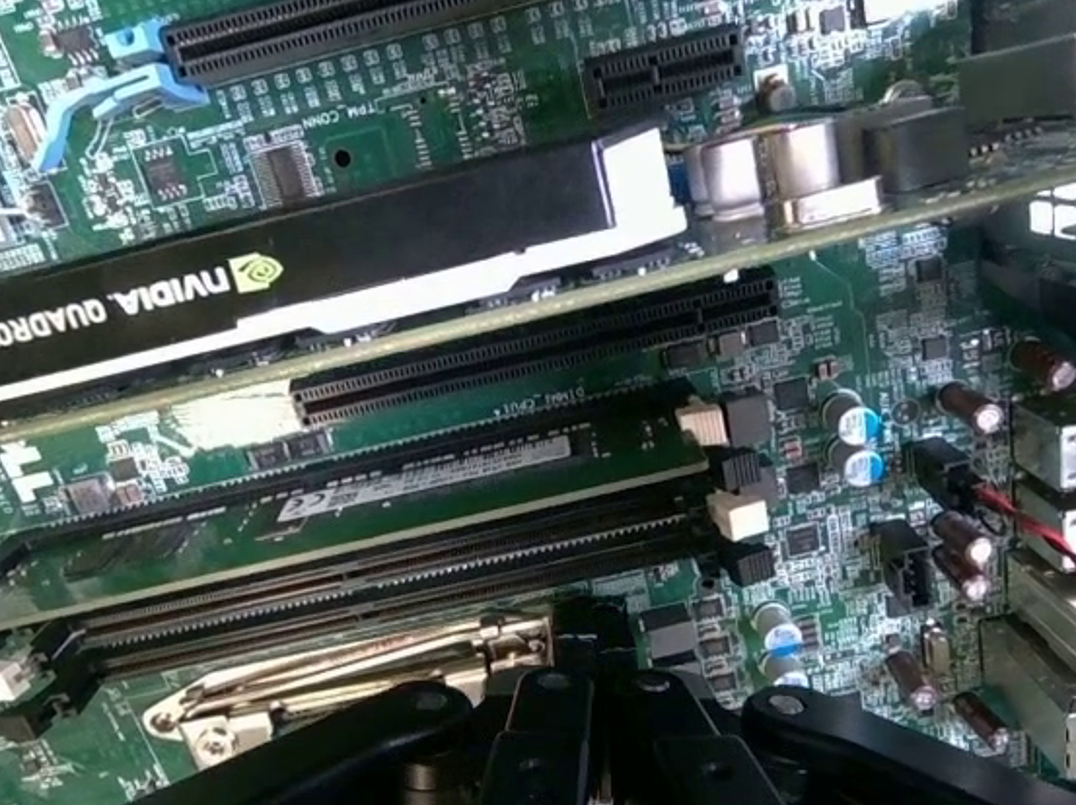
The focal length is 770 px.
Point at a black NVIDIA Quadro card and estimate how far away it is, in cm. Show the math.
Pixel: (448, 238)
Edges: (270, 215), (299, 330)
Size in the image = sqrt((299 - 270)^2 + (330 - 215)^2) = 119 px
Actual size ≈ 1.1 cm
Distance from the camera = focal length * actual size / size in the image = 770 * 1.1 / 119 = 7.1 cm
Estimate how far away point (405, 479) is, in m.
0.139
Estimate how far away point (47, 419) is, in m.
0.073
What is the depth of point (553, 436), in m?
0.142
